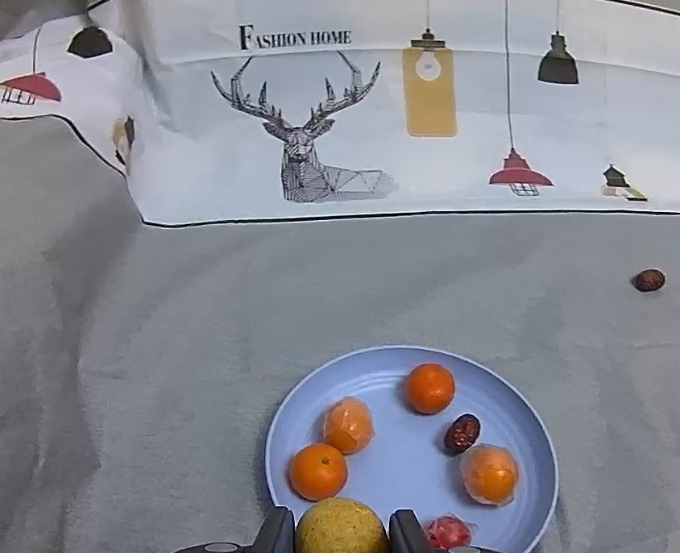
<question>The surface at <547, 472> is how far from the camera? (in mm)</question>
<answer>Approximately 379 mm.</answer>
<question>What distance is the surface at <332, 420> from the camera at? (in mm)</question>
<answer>Approximately 401 mm.</answer>
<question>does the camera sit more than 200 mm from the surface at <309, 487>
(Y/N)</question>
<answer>Y.</answer>
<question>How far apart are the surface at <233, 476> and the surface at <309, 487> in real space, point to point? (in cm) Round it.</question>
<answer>Approximately 6 cm.</answer>
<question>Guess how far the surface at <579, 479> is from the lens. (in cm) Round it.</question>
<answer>Approximately 39 cm.</answer>
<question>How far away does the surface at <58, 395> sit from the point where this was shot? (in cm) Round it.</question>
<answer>Approximately 36 cm.</answer>
